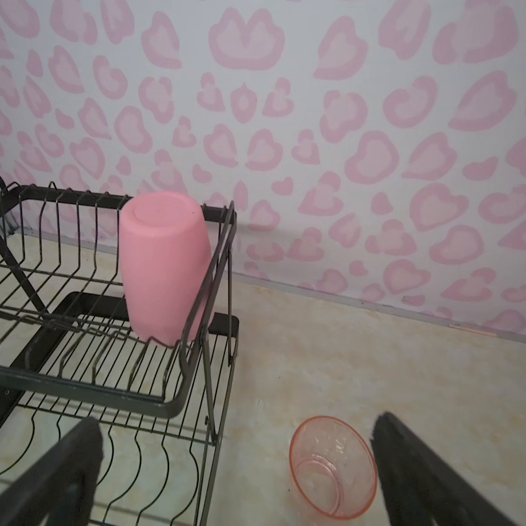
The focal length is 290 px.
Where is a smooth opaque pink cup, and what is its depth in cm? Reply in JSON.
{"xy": [165, 243], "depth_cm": 19.9}
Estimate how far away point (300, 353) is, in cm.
47.7
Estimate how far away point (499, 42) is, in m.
0.32
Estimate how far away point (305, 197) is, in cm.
49.0
